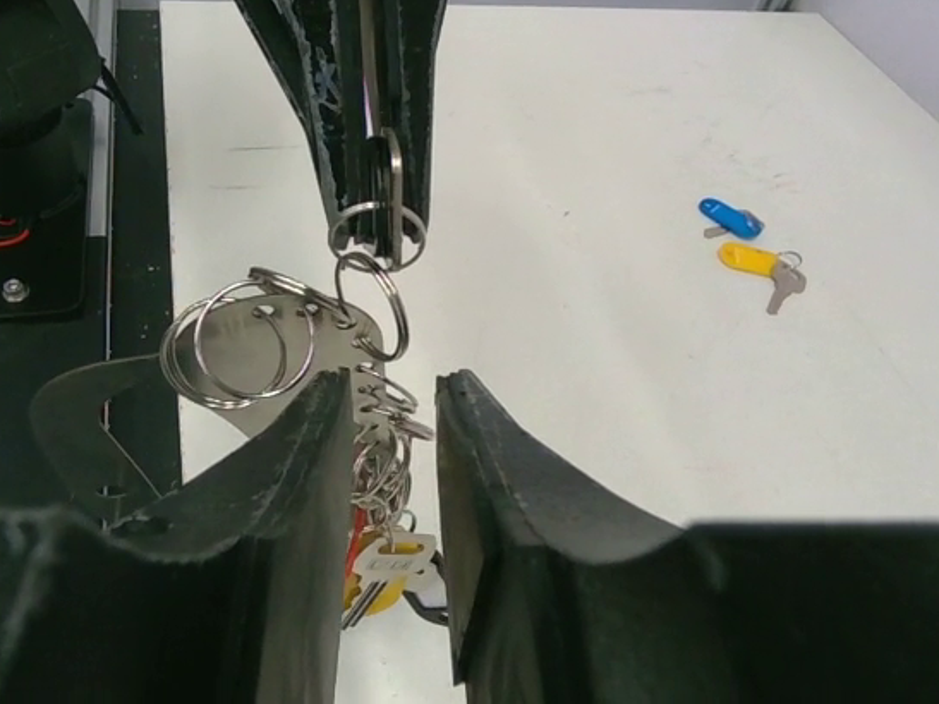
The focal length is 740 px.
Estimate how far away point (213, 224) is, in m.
0.48
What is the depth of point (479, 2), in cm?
77.3
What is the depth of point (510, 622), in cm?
6.2
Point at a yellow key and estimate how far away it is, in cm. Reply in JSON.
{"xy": [745, 258], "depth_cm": 52.4}
